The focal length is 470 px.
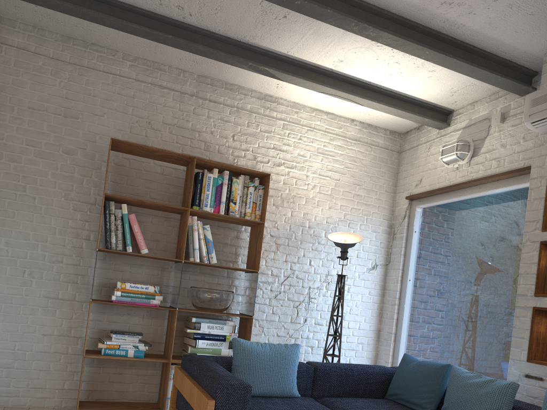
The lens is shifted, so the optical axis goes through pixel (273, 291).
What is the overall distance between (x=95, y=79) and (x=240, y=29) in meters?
1.33

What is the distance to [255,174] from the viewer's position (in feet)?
13.4

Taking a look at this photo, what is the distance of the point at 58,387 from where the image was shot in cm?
384

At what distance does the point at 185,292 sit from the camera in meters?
4.21

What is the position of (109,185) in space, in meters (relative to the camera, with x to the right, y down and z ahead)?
(-1.39, -0.90, 3.94)

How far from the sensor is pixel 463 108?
420 centimetres

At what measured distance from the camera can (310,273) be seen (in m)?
4.66

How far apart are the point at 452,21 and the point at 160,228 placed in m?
2.70

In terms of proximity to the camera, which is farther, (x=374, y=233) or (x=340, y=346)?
(x=374, y=233)

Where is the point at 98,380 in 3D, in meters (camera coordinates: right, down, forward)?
(-1.49, 0.76, 3.96)

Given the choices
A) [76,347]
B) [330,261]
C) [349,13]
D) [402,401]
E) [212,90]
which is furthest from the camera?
[330,261]

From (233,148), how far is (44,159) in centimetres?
160

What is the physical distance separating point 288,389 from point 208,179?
1858 millimetres

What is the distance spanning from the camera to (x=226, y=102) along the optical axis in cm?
429

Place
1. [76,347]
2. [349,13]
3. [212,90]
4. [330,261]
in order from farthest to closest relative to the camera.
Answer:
1. [330,261]
2. [212,90]
3. [76,347]
4. [349,13]

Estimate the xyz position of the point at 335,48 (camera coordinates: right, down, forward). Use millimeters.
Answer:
(466, -1835, 3517)

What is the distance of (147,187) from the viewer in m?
4.05

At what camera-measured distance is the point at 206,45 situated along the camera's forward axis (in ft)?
11.6

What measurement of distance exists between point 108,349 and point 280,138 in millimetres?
2513

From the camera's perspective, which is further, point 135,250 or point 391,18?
point 135,250

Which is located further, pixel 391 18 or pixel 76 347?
pixel 76 347

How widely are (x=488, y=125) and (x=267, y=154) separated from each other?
194cm

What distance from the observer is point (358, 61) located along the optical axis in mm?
3651
